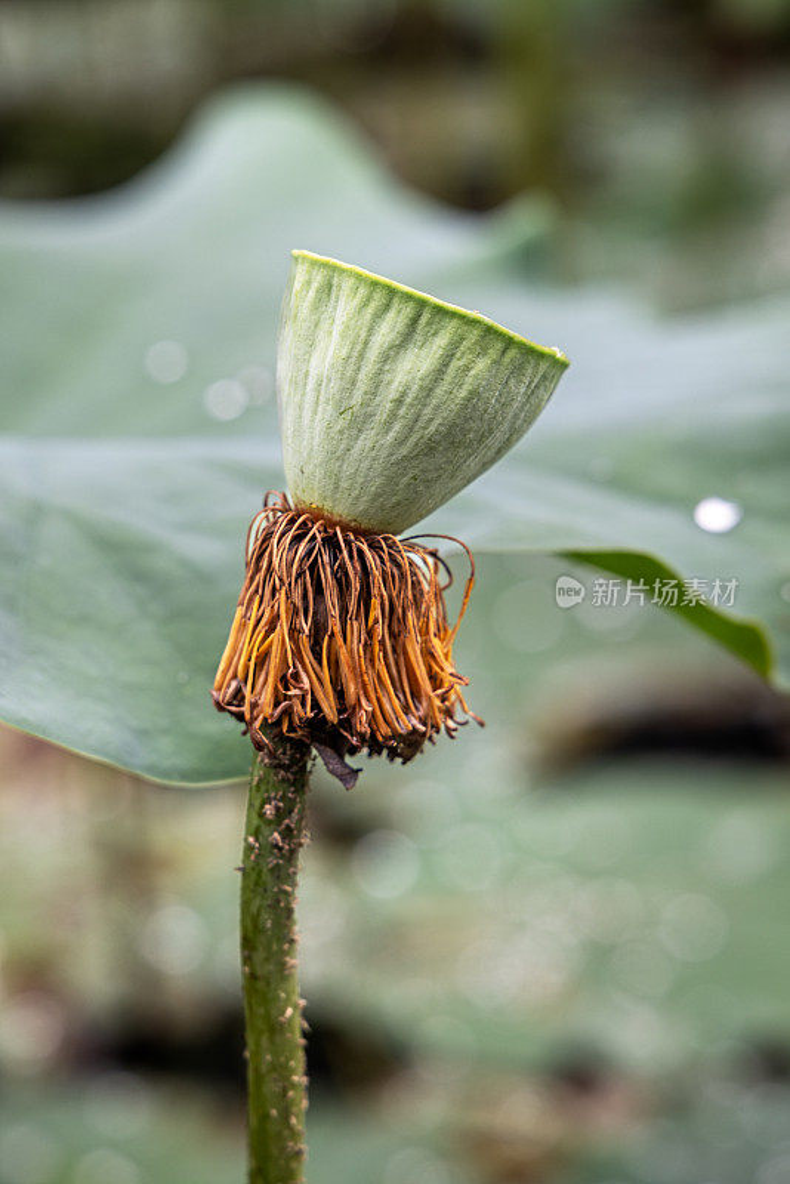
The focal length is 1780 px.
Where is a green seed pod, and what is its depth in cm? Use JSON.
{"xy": [397, 395], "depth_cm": 42.4}
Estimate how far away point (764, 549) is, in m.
0.602
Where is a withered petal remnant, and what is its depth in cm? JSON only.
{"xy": [341, 640], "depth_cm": 44.1}
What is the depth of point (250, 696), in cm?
44.2
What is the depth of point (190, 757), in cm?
51.8
